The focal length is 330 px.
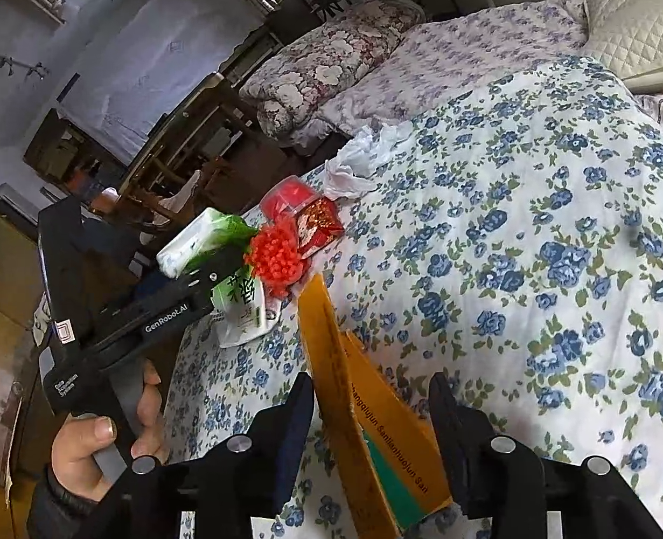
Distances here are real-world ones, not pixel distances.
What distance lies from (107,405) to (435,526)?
0.192 meters

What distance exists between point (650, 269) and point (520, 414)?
8.9cm

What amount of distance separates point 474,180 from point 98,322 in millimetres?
247

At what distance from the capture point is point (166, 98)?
2.508 meters

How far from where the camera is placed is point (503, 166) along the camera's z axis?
18.9 cm

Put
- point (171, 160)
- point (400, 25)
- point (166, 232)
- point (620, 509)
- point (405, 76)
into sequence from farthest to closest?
point (171, 160), point (166, 232), point (400, 25), point (405, 76), point (620, 509)

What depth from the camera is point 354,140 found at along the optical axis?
26.5 centimetres

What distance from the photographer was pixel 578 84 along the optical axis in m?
0.177

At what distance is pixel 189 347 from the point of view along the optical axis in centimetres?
34.3

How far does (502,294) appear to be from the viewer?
0.475 feet

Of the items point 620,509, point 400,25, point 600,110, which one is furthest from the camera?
point 400,25

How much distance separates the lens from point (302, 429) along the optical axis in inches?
3.72

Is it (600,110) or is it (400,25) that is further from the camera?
(400,25)

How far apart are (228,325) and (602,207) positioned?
273 mm

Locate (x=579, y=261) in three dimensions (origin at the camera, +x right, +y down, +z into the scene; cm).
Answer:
(11.4, -0.7, 12.3)

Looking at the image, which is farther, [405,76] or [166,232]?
[166,232]

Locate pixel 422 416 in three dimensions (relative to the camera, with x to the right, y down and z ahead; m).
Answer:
(0.041, 0.068, 0.139)

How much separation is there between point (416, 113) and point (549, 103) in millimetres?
489

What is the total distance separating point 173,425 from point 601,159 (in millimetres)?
424

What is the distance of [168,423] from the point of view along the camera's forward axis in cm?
30.1

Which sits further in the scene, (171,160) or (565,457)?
(171,160)

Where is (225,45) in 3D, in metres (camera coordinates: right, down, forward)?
(-1.073, -2.153, 2.548)

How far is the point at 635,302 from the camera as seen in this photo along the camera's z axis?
9.5 centimetres
